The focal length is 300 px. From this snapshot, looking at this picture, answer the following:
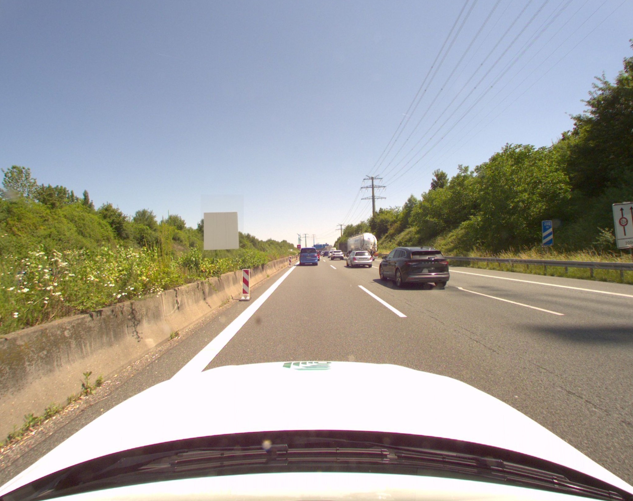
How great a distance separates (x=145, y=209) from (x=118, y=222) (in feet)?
47.6

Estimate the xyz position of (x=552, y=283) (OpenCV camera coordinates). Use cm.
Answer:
(942, 130, 1246)

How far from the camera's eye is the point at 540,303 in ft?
26.8

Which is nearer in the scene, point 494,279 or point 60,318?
point 60,318

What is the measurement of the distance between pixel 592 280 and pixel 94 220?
4895cm

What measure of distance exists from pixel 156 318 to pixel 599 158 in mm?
31215

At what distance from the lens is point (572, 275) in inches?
591

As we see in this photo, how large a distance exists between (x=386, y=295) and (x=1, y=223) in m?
34.2

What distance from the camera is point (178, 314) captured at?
19.0 feet

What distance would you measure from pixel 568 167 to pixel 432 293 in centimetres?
2210

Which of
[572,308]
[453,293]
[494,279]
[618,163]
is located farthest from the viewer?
[618,163]

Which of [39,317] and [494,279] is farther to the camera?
[494,279]

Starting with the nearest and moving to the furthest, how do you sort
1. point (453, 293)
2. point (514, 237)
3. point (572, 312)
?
1. point (572, 312)
2. point (453, 293)
3. point (514, 237)

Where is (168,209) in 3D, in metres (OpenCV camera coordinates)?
(-3.60, -0.97, 7.06)

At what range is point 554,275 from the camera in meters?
16.0

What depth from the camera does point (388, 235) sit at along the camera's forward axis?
246 ft

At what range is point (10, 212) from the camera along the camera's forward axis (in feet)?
90.3

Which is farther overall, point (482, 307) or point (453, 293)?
point (453, 293)

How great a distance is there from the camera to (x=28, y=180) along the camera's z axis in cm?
3950

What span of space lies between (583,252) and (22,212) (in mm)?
43601

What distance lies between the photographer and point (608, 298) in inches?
350

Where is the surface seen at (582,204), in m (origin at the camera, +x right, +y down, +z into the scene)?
(21.44, -3.69, 25.21)

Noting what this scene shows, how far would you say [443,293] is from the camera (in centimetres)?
1016
